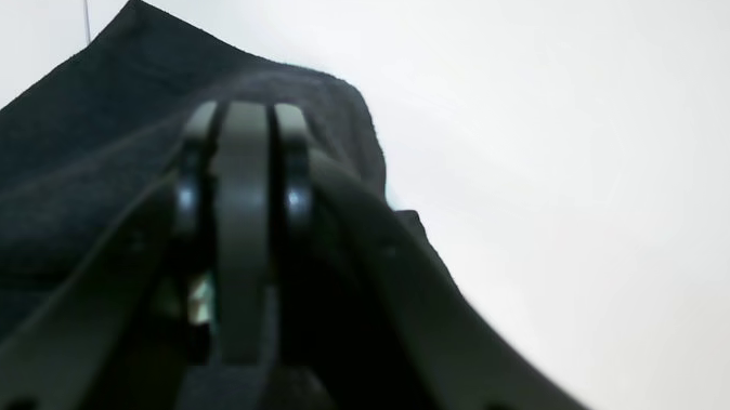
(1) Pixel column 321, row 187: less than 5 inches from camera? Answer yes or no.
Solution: yes
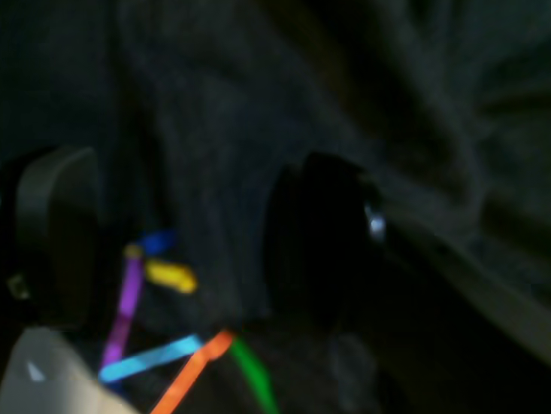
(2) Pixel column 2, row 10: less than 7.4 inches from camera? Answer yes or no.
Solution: yes
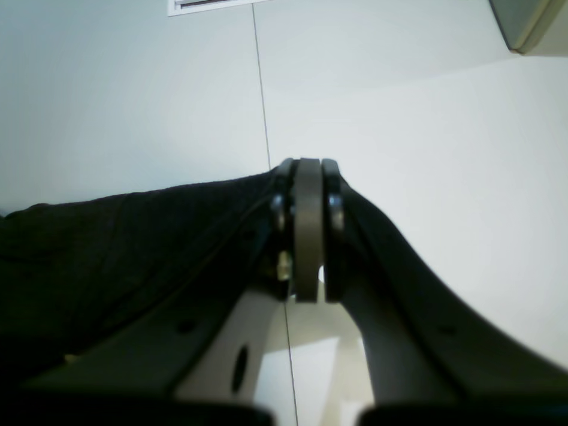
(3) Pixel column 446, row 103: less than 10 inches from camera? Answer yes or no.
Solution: no
